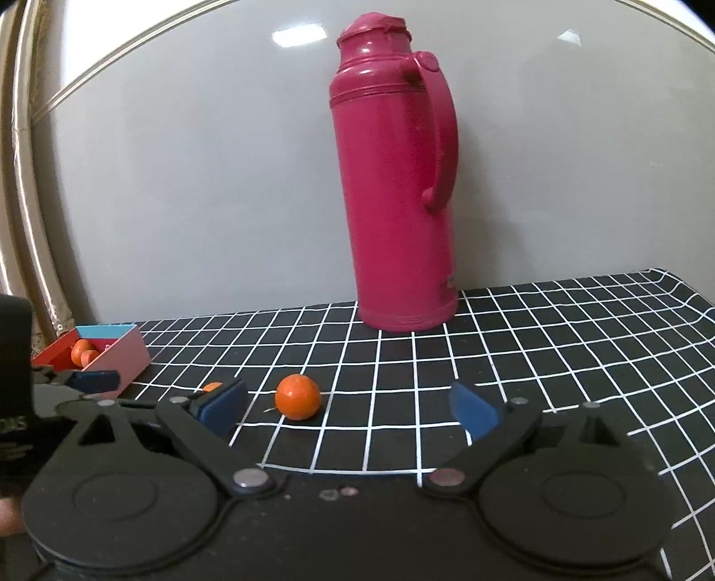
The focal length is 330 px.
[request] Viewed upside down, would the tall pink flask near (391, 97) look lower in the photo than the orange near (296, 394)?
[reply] yes
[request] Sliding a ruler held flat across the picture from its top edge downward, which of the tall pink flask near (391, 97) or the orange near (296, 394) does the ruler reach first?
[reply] the tall pink flask
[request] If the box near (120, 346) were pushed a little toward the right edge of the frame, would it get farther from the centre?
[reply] no
